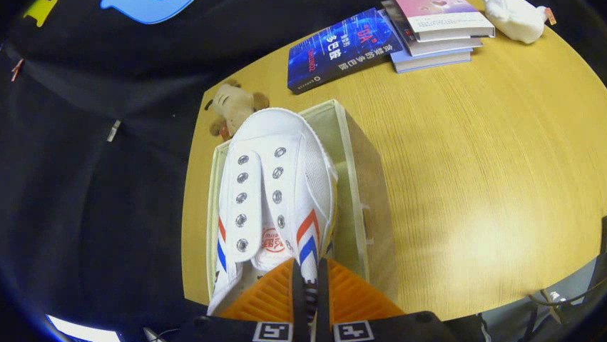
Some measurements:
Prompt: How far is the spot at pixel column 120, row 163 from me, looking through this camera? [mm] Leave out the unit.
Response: 818

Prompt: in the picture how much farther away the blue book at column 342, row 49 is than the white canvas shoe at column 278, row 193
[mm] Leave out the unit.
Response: 278

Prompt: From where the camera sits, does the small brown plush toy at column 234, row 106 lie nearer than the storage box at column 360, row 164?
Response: No.

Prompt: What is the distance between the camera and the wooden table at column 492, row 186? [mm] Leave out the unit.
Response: 257

